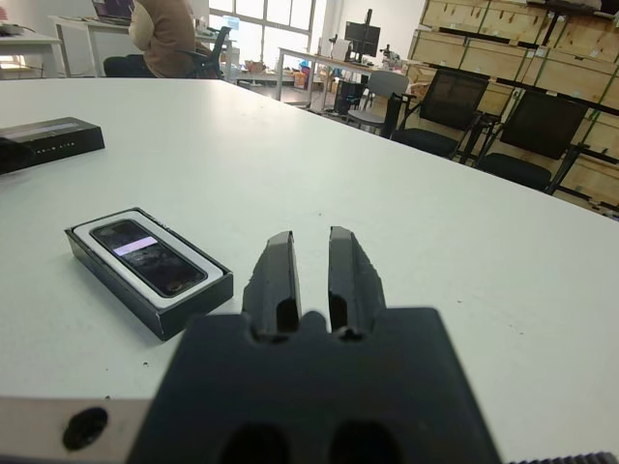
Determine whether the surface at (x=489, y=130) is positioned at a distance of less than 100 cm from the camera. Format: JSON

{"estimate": false}

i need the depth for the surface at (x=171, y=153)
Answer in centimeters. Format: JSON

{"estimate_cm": 36.7}

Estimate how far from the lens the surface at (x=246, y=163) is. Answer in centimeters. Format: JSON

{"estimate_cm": 38.0}

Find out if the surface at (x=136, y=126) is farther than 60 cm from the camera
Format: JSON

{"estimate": false}

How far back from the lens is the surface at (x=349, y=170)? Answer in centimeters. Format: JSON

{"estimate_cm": 42.5}

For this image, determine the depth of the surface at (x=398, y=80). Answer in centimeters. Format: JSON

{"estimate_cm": 228.0}

